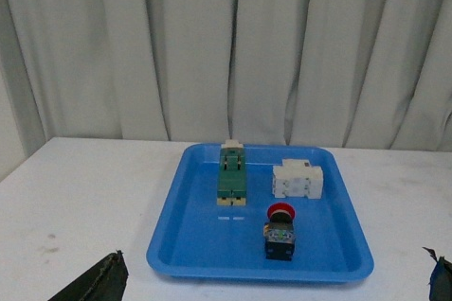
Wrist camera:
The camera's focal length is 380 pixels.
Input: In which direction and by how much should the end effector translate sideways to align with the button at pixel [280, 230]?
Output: 4 centimeters to the right
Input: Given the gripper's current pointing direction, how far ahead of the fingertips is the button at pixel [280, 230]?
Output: 30 centimeters
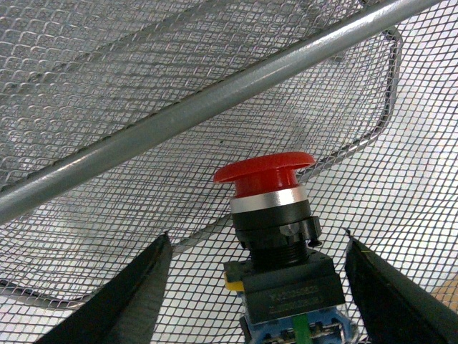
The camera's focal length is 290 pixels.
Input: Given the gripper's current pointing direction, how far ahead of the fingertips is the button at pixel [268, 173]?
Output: 1 centimeter
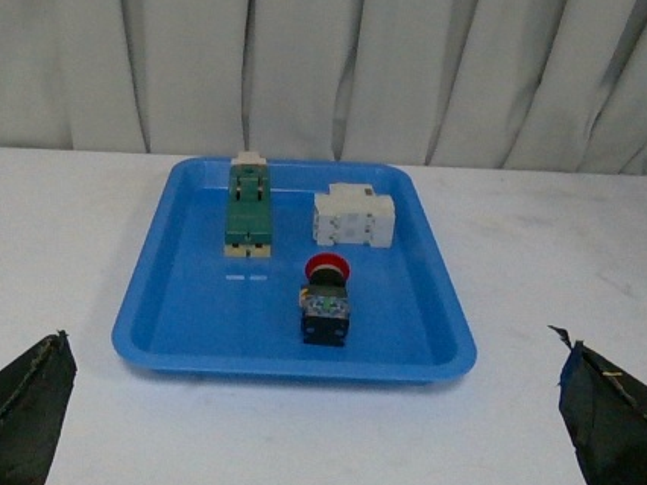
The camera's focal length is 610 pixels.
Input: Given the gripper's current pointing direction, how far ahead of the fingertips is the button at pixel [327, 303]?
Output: 29 centimeters
